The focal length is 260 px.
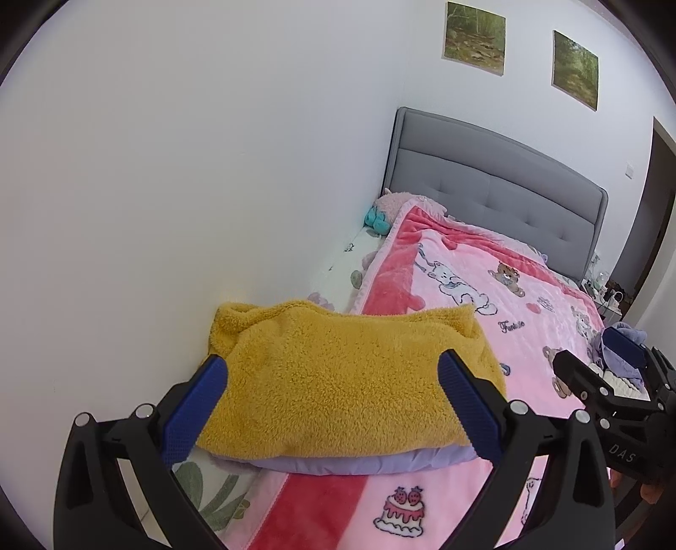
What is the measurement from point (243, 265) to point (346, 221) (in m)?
0.63

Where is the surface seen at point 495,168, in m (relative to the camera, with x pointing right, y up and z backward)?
(1.016, 0.742, -1.300)

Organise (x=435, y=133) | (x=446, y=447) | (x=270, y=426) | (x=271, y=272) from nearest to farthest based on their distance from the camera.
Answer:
(x=270, y=426) < (x=446, y=447) < (x=271, y=272) < (x=435, y=133)

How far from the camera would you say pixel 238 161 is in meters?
0.38

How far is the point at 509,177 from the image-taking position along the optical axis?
1315 millimetres

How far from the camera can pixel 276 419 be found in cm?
33.0

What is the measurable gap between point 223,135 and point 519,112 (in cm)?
223.0

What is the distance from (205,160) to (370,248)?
0.90 m

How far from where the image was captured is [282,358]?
0.38m

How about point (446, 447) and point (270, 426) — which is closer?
point (270, 426)

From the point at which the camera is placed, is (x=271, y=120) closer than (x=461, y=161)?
Yes

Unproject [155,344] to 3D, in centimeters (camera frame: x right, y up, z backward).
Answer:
(-27.1, -8.9, -31.7)

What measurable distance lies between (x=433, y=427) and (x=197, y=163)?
1.679ft

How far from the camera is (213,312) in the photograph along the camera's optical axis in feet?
1.45

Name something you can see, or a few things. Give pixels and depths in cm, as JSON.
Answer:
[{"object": "folded yellow fleece garment", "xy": [338, 376], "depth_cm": 36.2}, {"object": "folded lilac garment", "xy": [363, 461], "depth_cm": 37.3}]

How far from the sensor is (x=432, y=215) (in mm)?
1221

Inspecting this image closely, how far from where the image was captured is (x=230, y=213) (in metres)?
0.41

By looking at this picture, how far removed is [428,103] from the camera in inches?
61.46
